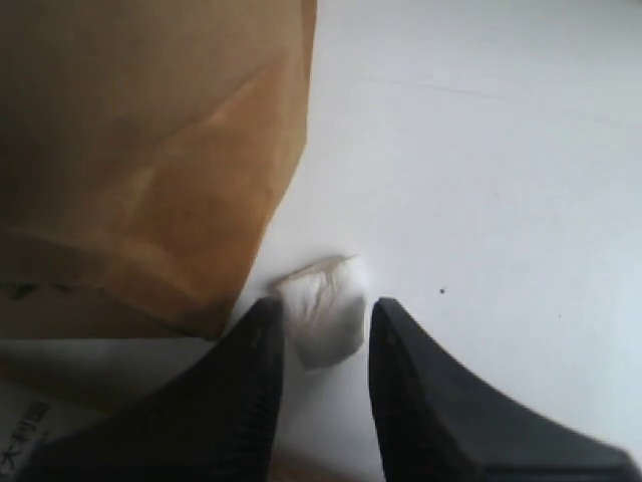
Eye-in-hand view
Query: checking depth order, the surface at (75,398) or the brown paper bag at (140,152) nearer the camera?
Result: the brown paper bag at (140,152)
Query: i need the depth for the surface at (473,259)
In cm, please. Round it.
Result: ~14 centimeters
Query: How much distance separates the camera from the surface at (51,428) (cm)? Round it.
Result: ~13 centimeters
